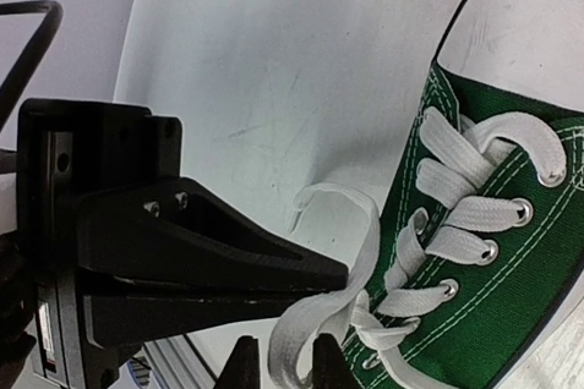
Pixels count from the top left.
From the wrist cam's point of view, where is the shoe seen at (509, 203) relative to the gripper's aim, horizontally and vertically? A rough figure will do.
Just 7cm right and 2cm up.
Report the horizontal and vertical correction that brings the gripper in line with the white rubber toe cap seen at (529, 34). A rough figure will do.
Move the gripper 7cm right and 7cm up.
How far does the hand have to reach forward to get level with the shoe seen at (509, 203)? A rough figure will do.
3cm.
Range to the white rubber toe cap seen at (529, 34)? A rough figure will do.
Maybe 11cm.
